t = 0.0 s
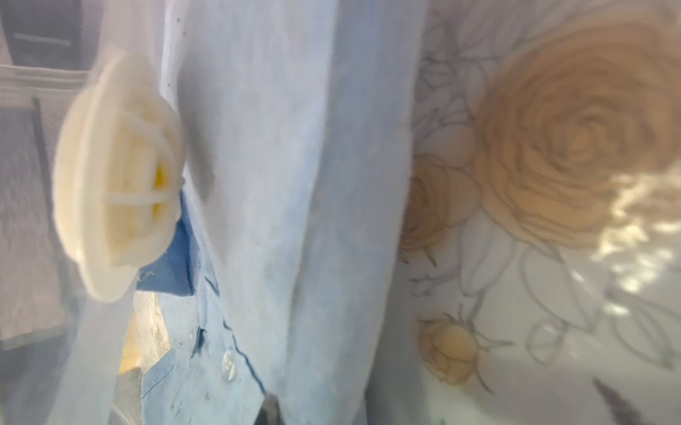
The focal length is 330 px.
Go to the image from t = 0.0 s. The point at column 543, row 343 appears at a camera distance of 78 mm.
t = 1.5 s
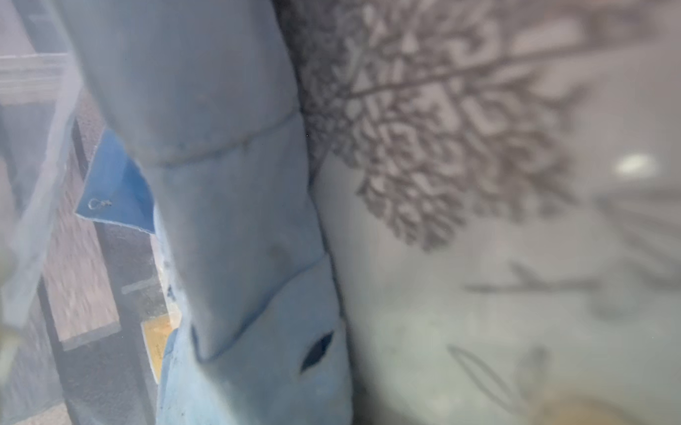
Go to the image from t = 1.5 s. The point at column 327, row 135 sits 61 mm from the camera.
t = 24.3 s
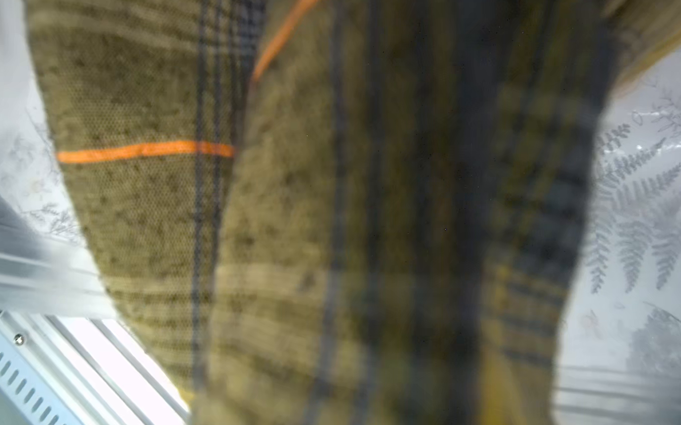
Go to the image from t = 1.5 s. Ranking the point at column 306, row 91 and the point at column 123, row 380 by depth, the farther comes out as the point at column 123, row 380.
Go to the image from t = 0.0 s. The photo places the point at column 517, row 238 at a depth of 79 mm.
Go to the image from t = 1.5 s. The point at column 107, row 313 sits 453 mm from the camera.
